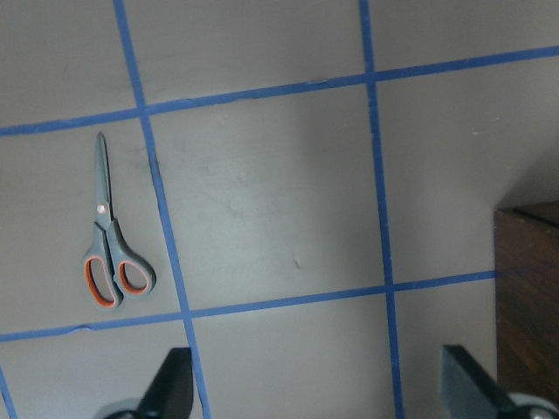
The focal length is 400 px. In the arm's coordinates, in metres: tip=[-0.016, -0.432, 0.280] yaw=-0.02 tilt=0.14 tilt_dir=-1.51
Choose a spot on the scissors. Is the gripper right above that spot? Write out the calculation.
Scissors: pixel (109, 252)
Going straight down, the gripper lands at: (289, 198)
Gap right in the image: about -0.205 m
Gap up in the image: about -0.060 m
Image right, in the arm's axes = (cos(yaw), sin(yaw)) = (cos(-0.02), sin(-0.02)) = (1.000, -0.020)
Image up, in the arm's axes = (-sin(yaw), cos(yaw)) = (0.020, 1.000)
Move = gap right * image right + gap up * image up = -0.205 * (1.000, -0.020) + (-0.060) * (0.020, 1.000) = (-0.206, -0.056) m
Goal = tip + move = (-0.016, -0.432) + (-0.206, -0.056) = (-0.222, -0.488) m
Length of the move = sqrt((-0.206)^2 + (-0.056)^2) = 0.213 m
Lined up (within 0.02 m)? 0.213 >= 0.02, so no
